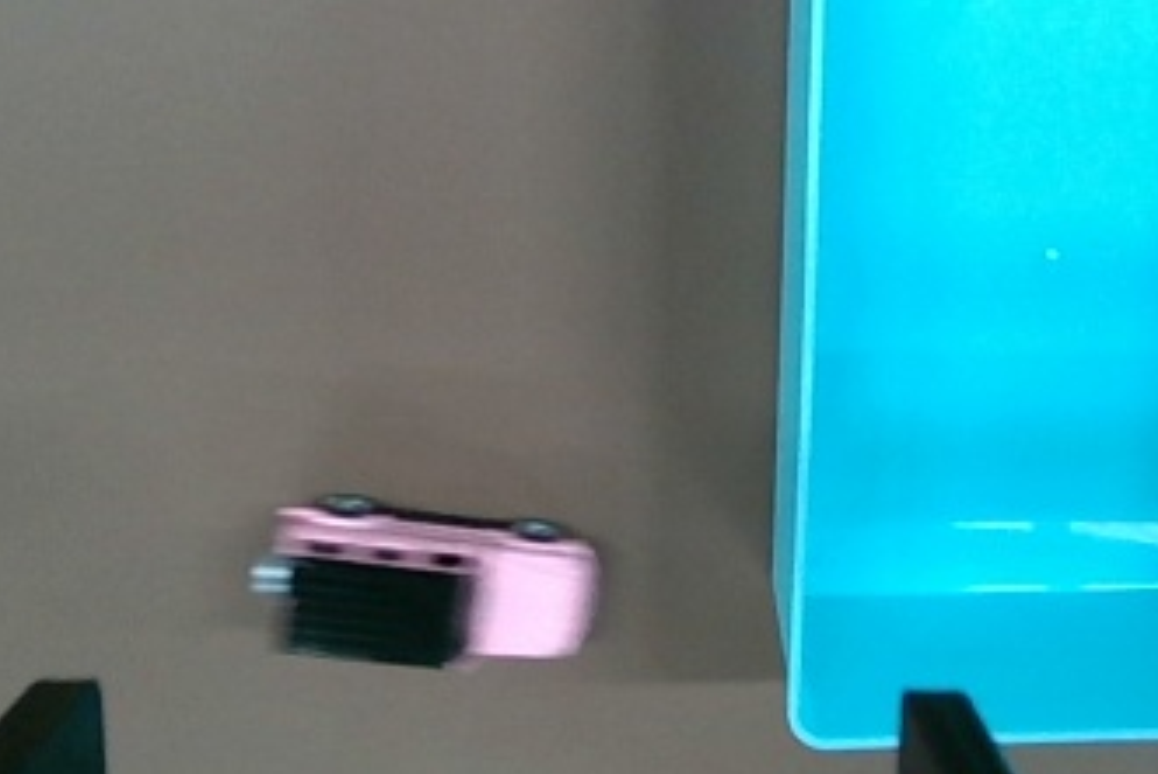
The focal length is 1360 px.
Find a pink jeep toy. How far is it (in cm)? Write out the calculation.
Location: (390, 586)
Endpoints: (258, 565), (592, 603)
Size in pixels = √((592 − 258)² + (603 − 565)²) = 336 px
Physical size ≈ 14.2 cm
Distance from the camera = focal length × physical size ÷ size in pixels = 1360 × 14.2 ÷ 336 = 57.5 cm
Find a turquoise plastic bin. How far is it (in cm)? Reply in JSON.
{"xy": [1149, 117], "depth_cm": 54.9}
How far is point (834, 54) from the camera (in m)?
0.540
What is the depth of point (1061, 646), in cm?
54.9
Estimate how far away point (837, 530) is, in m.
0.582
